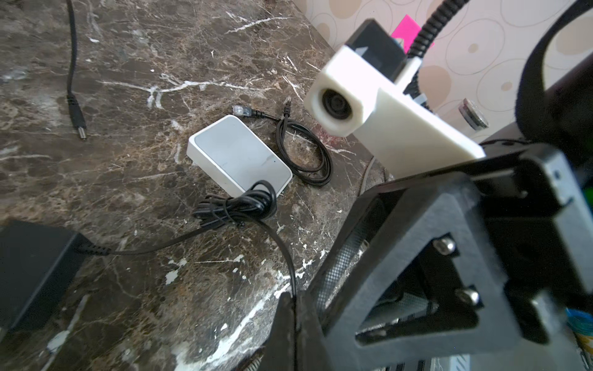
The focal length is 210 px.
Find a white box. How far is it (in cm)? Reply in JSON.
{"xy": [227, 151], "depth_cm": 22.2}
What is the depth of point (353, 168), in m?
0.371
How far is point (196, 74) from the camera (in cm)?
27.9
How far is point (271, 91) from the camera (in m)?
0.350
